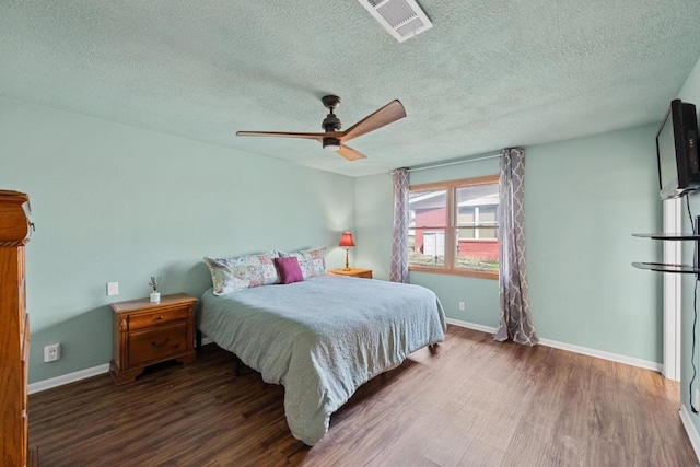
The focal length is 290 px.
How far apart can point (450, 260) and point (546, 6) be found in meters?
3.27

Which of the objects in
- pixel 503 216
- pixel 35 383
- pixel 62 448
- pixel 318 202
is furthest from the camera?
pixel 318 202

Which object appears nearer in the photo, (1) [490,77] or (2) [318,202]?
(1) [490,77]

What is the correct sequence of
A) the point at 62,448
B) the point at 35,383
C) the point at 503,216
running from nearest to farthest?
the point at 62,448 → the point at 35,383 → the point at 503,216

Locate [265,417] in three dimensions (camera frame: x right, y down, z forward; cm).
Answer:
(-61, 132, 211)

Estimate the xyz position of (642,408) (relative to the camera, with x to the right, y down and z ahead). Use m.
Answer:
(2.18, 1.30, 2.18)

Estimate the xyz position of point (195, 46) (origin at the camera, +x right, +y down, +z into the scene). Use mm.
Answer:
(-885, -1070, 1678)

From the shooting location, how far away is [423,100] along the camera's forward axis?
7.61ft

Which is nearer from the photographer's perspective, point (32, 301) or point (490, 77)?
point (490, 77)

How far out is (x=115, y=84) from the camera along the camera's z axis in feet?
6.93

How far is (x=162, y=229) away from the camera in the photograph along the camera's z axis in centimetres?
311

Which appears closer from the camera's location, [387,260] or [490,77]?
[490,77]

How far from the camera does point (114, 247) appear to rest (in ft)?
9.19

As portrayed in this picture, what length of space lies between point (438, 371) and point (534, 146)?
9.23ft

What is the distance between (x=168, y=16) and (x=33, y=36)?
2.75 ft

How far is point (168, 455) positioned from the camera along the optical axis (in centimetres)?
174

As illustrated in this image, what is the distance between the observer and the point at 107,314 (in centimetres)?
276

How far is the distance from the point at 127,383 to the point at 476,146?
4288mm

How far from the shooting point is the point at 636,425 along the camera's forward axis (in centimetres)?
200

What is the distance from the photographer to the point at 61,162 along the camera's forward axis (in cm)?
254

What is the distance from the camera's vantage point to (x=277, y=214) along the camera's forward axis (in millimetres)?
4172

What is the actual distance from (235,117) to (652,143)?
13.0 ft

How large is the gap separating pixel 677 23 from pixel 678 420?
2504mm
